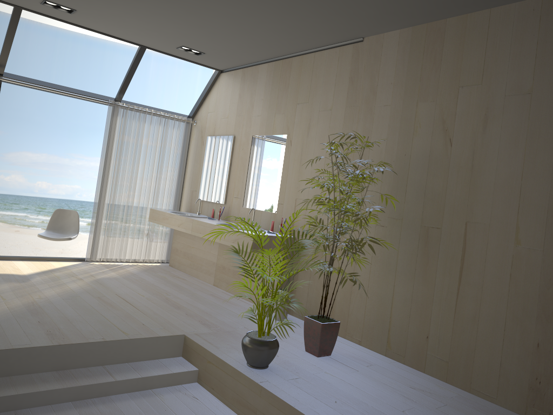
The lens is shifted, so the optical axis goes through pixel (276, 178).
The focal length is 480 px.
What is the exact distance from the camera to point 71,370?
3.19 m

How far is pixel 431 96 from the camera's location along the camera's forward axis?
3843mm

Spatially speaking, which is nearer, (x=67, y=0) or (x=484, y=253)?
(x=484, y=253)

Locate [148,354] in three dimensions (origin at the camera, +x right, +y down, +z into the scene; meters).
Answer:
(-0.95, 1.30, 3.54)

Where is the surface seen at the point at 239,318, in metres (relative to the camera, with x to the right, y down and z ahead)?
(-0.34, 1.29, 4.44)

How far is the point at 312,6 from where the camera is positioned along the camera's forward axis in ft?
12.9

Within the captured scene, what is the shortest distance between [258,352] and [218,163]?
3407 millimetres

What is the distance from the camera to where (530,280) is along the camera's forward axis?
309 cm

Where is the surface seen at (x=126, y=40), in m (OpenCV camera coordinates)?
(-1.78, -1.63, 5.65)

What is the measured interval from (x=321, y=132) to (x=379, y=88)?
30.7 inches

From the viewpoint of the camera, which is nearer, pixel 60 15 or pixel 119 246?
pixel 60 15

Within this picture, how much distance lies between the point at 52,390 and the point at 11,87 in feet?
46.1

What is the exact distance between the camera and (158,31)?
17.0 feet

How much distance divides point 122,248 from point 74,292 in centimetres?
183

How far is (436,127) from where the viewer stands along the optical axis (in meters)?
3.77

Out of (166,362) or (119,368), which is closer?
(119,368)

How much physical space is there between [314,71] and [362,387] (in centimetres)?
311

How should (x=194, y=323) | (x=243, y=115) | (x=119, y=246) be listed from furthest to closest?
(x=119, y=246) > (x=243, y=115) > (x=194, y=323)

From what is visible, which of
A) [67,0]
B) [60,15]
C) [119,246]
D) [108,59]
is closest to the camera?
[67,0]

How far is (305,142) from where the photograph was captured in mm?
4969

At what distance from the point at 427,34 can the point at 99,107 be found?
1382 centimetres

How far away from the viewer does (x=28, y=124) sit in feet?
48.6

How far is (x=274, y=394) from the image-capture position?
9.28 ft
